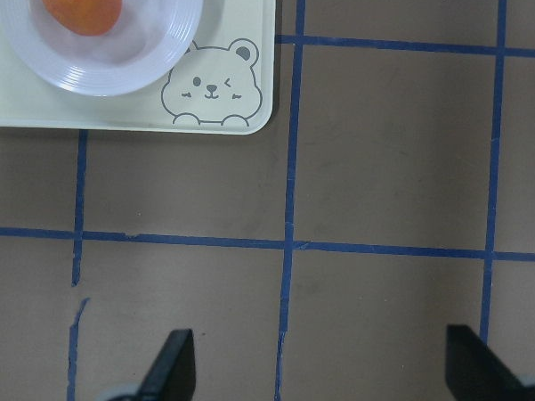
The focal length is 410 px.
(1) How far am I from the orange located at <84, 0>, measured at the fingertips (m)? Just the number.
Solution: 0.423
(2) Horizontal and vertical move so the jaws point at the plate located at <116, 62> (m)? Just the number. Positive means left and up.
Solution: 0.210, 0.165
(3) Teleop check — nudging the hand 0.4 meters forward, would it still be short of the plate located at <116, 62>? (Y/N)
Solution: N
